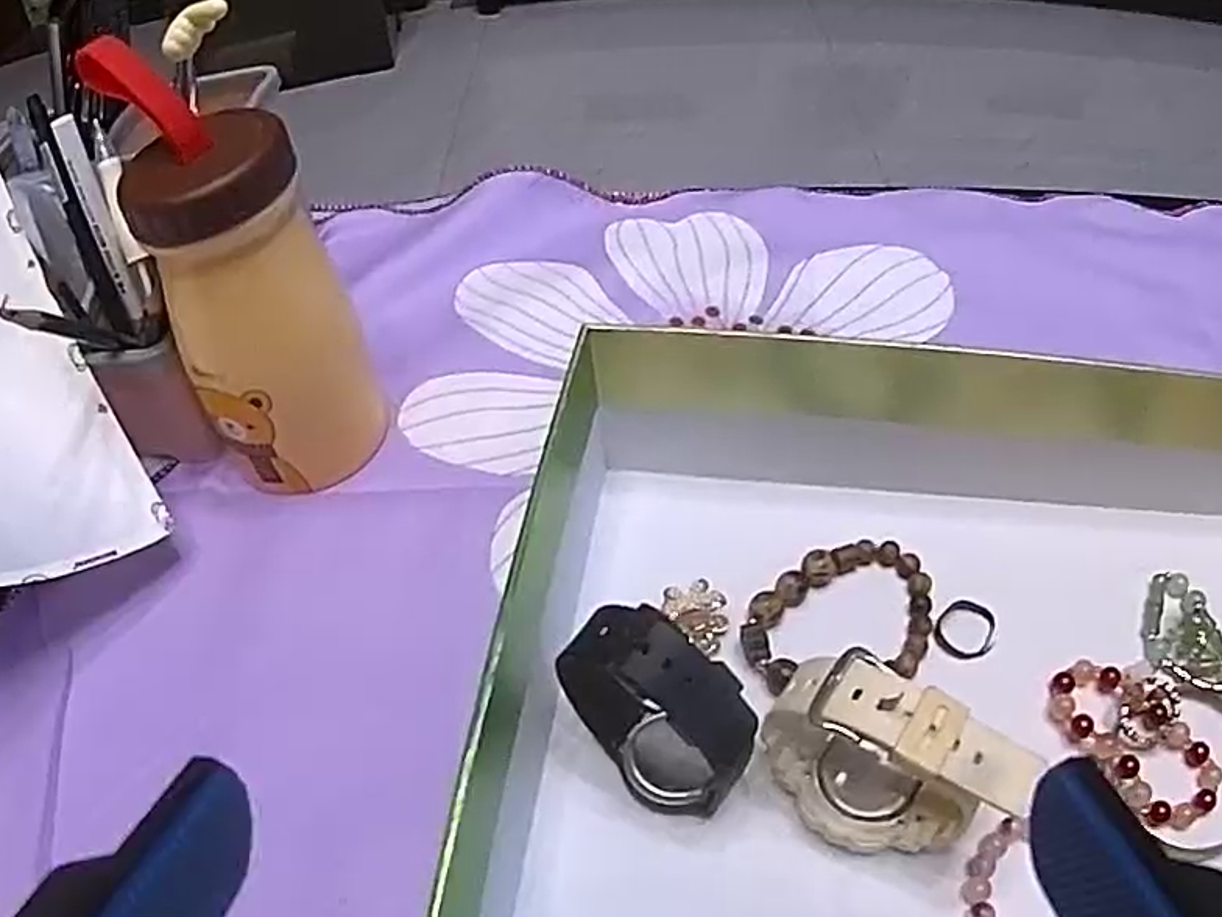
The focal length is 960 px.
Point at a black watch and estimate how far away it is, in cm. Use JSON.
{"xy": [656, 704], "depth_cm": 23.4}
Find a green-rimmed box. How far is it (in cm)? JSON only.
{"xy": [566, 445], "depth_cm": 28.9}
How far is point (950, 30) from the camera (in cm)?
154.5
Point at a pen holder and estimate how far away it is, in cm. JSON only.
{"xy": [156, 404], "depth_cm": 34.7}
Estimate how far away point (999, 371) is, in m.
0.290
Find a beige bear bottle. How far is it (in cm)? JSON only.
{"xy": [256, 314], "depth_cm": 30.5}
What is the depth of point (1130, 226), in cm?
44.7
